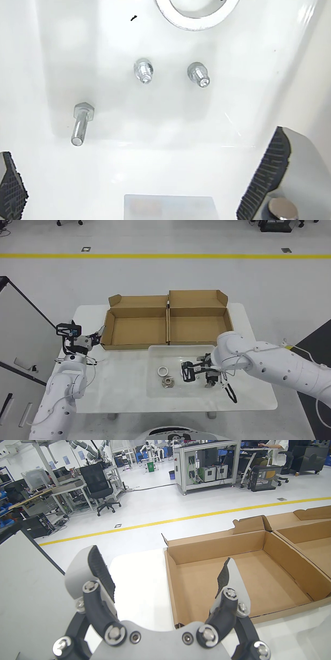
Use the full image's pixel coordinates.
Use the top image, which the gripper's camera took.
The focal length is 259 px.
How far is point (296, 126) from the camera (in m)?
0.21
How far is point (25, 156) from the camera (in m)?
0.21
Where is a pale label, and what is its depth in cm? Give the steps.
Location: (172, 214)
Endpoints: (123, 214), (218, 216)
Size in pixels = sqrt((218 - 123)^2 + (216 - 214)^2) = 95 px
True size: about 6.2 cm
Distance from the camera = focal length * true size / size in pixels = 259 * 6.2 / 95 = 16.9 cm
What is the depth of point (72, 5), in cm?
15.0
